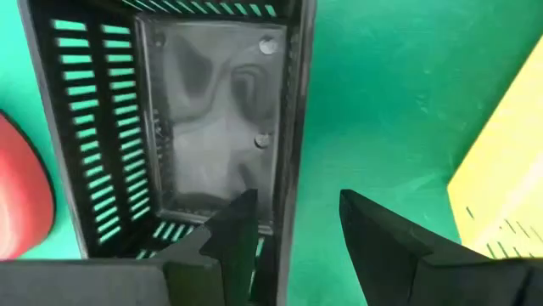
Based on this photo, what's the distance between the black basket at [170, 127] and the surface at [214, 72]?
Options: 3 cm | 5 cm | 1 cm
5 cm

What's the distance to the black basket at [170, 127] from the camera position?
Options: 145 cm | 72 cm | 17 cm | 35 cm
17 cm

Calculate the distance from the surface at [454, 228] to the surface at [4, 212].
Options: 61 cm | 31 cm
31 cm

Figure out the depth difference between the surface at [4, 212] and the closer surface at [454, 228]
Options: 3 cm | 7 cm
3 cm

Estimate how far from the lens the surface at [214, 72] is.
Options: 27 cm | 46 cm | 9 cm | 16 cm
16 cm

